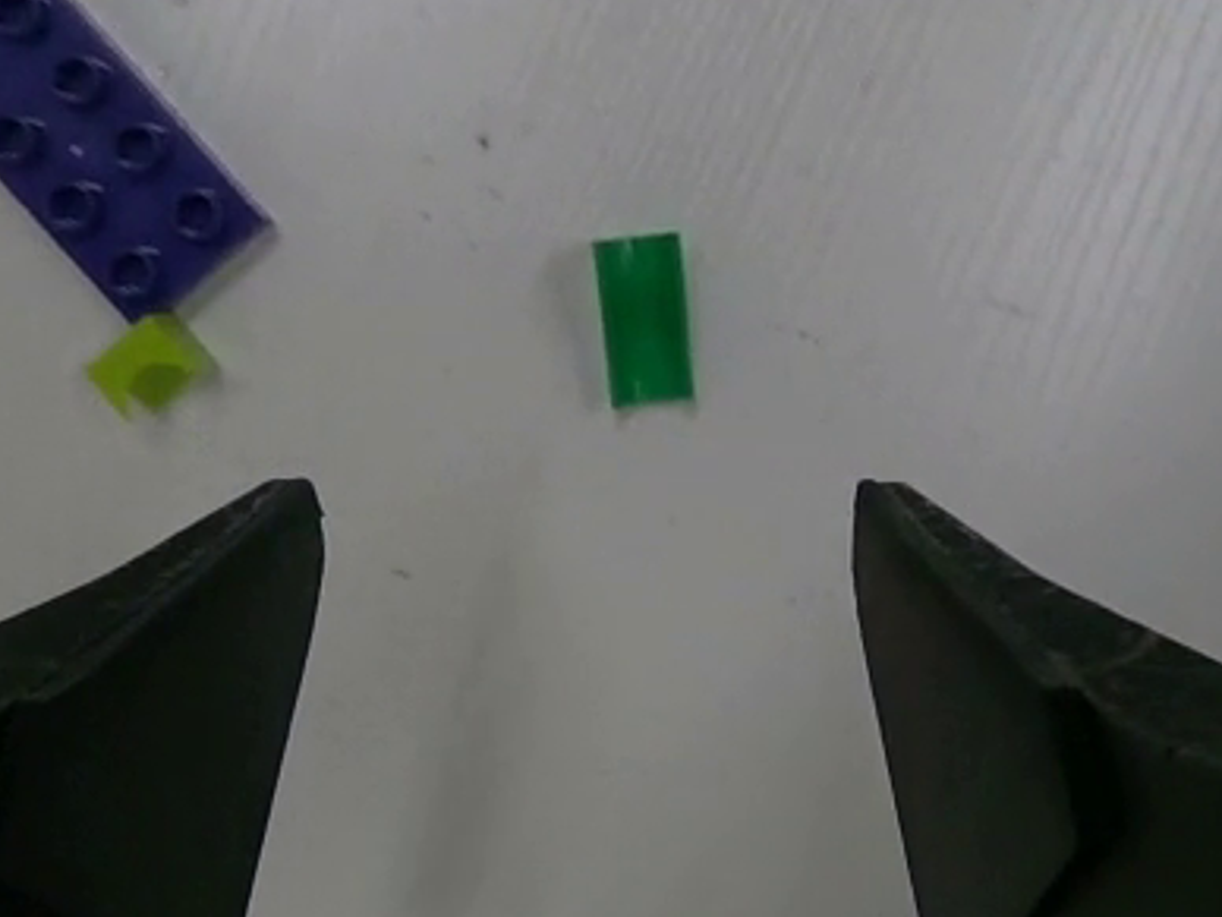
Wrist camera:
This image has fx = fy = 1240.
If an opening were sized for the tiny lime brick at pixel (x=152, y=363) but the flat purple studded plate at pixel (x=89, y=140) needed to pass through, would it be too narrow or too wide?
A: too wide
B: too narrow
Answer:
B
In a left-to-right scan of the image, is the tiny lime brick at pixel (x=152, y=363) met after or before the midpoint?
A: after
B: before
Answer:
B
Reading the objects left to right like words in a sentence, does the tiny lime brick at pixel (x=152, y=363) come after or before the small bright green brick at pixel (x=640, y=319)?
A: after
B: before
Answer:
B
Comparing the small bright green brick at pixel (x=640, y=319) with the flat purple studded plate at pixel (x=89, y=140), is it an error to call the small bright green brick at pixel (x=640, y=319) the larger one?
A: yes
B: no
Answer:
A
